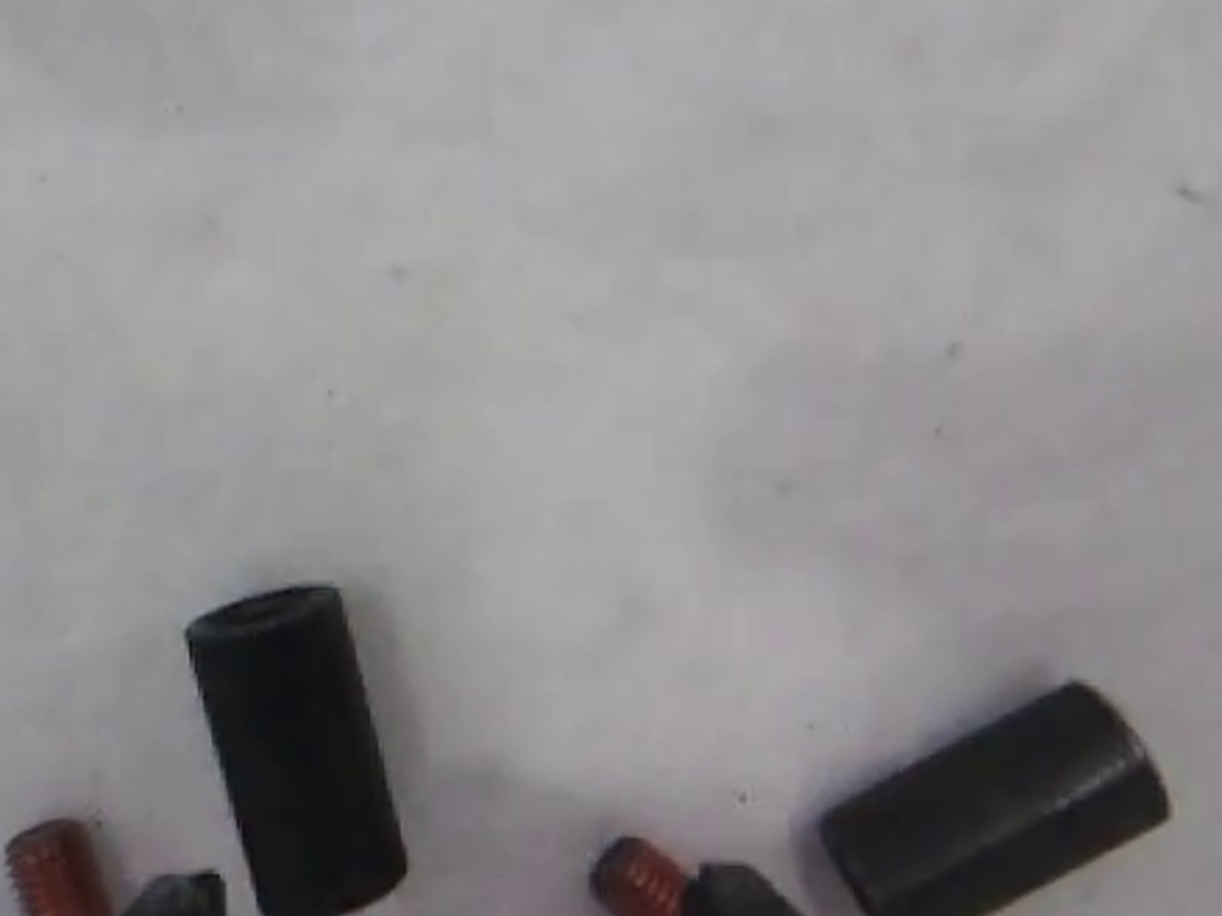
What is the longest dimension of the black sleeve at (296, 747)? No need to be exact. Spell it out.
Thirty-eight millimetres.
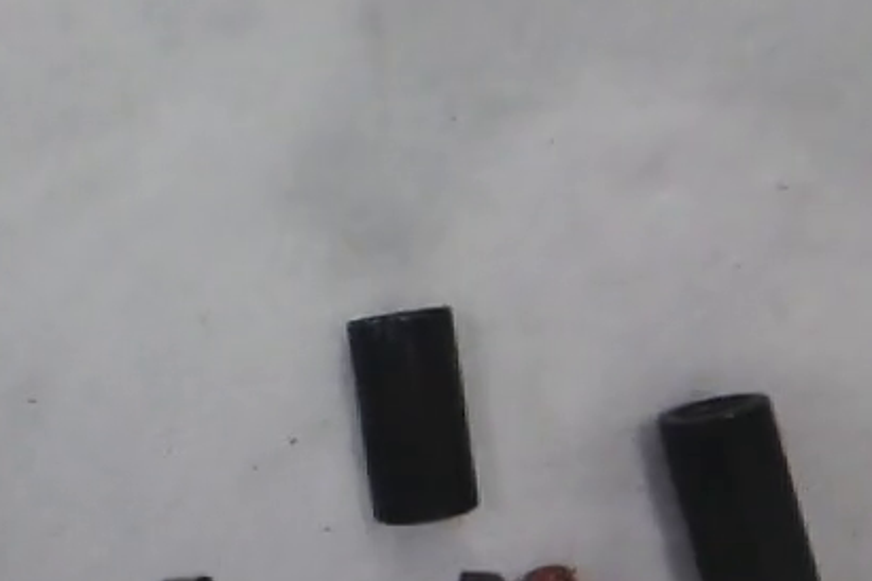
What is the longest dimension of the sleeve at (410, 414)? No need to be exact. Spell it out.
Thirty-six millimetres.
